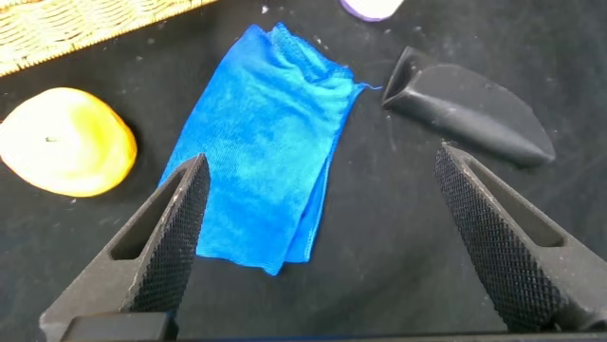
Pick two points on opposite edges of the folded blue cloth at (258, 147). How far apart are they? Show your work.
True size ≈ 18.9 cm
Edge pixels: (221, 258), (297, 36)
Size in the image = √((297 − 221)² + (258 − 36)²) = 235 px
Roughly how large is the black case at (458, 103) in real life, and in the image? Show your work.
True size ≈ 17.2 cm
Edge pixels: (391, 73), (552, 146)
Size in the image = √((552 − 391)² + (146 − 73)²) = 177 px
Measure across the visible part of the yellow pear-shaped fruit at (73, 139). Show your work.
True size ≈ 6.6 cm
Edge pixels: (29, 184), (107, 105)
Size in the image = √((107 − 29)² + (184 − 105)²) = 111 px
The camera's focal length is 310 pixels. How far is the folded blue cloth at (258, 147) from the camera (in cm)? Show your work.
Depth = focal length × true size ÷ size in the image = 310 × 18.9 ÷ 235 = 24.9 cm
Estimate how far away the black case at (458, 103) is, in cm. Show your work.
Depth = focal length × true size ÷ size in the image = 310 × 17.2 ÷ 177 = 30.1 cm
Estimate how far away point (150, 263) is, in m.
0.076
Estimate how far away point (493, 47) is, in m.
0.340
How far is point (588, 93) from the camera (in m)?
0.369
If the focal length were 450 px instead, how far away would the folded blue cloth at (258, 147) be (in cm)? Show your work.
Depth = focal length × true size ÷ size in the image = 450 × 18.9 ÷ 235 = 36.2 cm
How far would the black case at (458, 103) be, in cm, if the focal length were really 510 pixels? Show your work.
Depth = focal length × true size ÷ size in the image = 510 × 17.2 ÷ 177 = 49.6 cm
